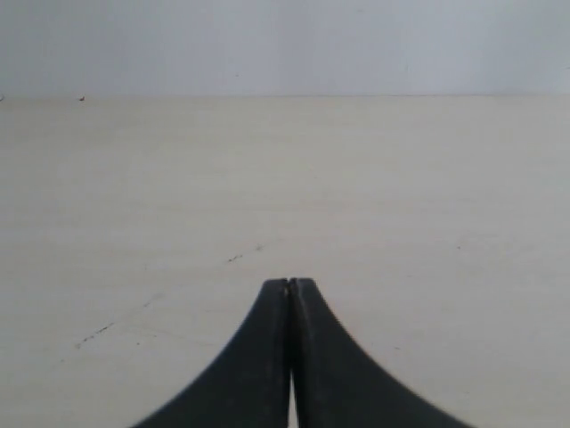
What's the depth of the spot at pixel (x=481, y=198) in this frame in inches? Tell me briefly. 17.6 in.
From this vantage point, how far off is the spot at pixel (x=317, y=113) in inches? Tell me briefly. 23.8 in from the camera.
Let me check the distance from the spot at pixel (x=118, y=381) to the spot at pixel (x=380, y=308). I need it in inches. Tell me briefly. That's roughly 7.4 in.
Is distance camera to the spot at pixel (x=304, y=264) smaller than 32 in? yes
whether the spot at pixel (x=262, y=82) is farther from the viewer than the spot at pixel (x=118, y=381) yes
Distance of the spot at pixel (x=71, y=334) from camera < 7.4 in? no
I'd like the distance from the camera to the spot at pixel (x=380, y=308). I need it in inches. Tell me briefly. The spot at pixel (x=380, y=308) sits about 13.0 in away.
